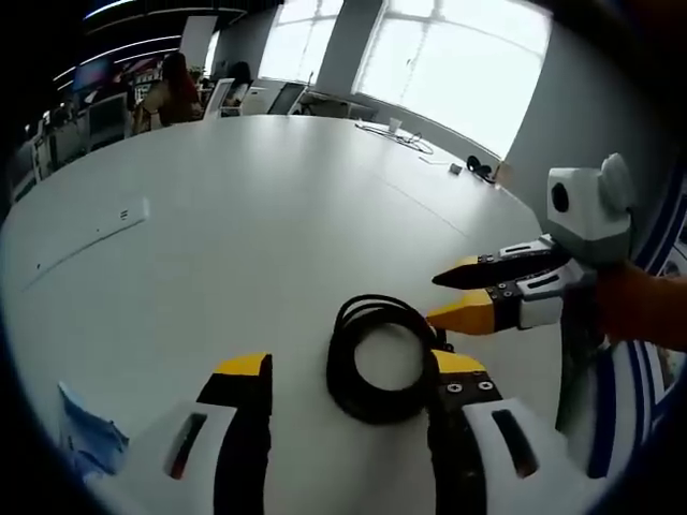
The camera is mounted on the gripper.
Input: Looking at this photo, is point column 267, row 224 farther from the camera than point column 392, row 191? Write 1 for yes and 0 for no.
Output: 0
Input: the depth at point column 388, row 215 (m)?
Output: Approx. 0.367 m
Input: Tell me which of point column 526, row 349 and point column 186, row 121 sits nearer to the lens.
Output: Point column 526, row 349
Input: Camera distance of point column 351, row 159 (m)?
Output: Approx. 0.544 m
